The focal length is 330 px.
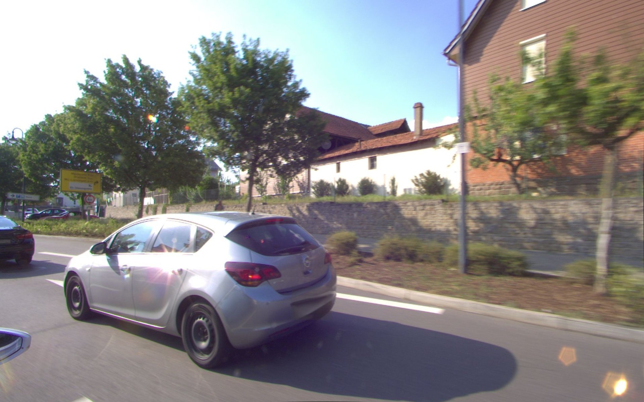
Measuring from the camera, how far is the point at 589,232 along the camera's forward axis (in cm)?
970

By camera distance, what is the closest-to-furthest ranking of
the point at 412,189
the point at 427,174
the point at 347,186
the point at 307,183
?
the point at 427,174
the point at 412,189
the point at 347,186
the point at 307,183

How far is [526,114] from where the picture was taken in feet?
18.7

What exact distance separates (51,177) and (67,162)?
4.76 ft

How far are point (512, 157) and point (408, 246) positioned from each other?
680cm

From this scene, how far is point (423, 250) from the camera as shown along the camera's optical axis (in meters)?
7.64

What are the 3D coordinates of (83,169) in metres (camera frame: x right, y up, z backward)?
(-16.85, 2.54, -23.22)

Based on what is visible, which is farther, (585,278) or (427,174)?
(427,174)

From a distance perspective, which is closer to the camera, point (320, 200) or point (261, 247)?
point (261, 247)

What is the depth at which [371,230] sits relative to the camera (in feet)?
51.1

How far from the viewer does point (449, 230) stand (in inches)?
503

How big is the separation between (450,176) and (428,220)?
401 centimetres

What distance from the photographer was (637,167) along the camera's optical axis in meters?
11.2

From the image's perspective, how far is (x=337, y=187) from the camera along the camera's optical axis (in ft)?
68.2

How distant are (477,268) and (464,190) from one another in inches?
379

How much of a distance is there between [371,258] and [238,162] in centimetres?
629

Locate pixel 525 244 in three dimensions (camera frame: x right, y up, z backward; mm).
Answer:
(6693, -1182, -10859)

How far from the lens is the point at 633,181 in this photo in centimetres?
1119

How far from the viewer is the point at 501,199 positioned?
1189 centimetres

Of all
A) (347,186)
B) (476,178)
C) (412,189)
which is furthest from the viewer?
(347,186)

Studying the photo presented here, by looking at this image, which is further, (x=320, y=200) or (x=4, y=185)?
(x=4, y=185)

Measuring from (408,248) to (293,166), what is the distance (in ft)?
22.4

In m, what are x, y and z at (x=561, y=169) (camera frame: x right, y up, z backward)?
(9.25, 1.40, -12.73)
